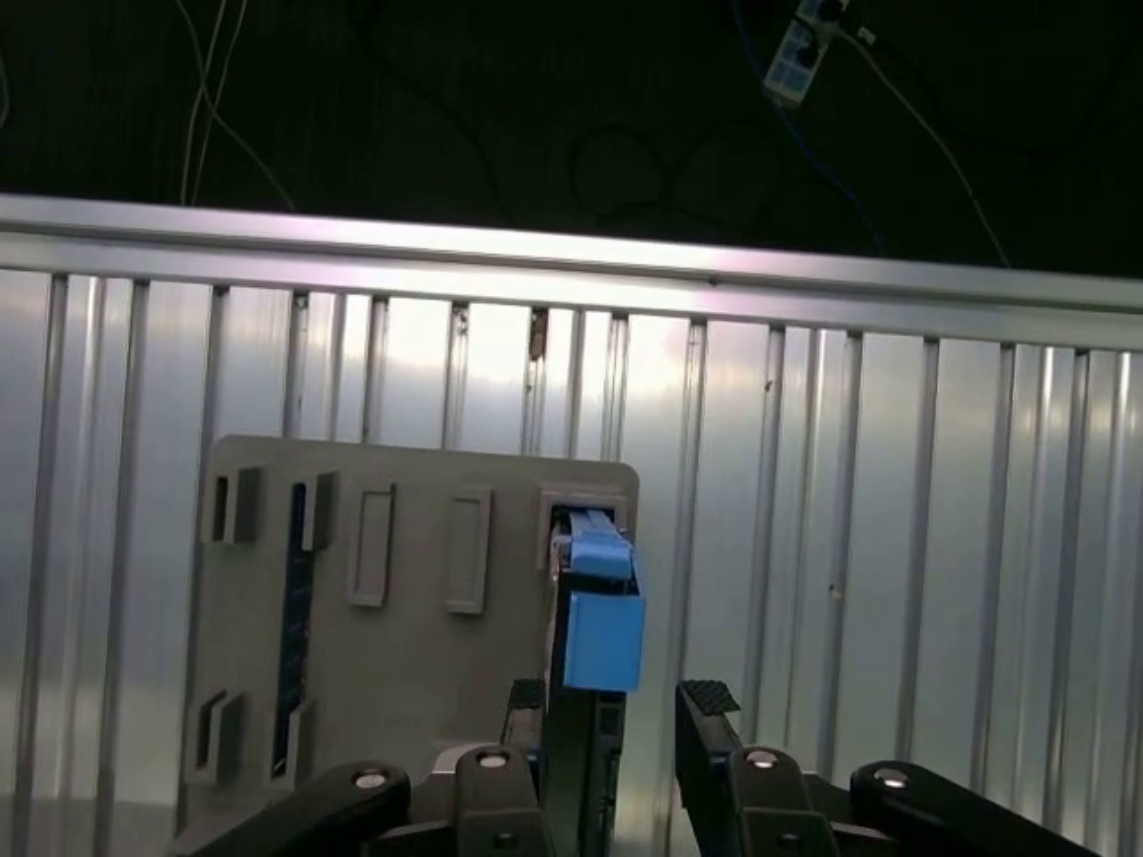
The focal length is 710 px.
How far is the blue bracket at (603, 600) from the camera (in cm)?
19.2
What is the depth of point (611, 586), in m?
0.196
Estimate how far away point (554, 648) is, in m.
0.197
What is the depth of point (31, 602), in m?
0.348
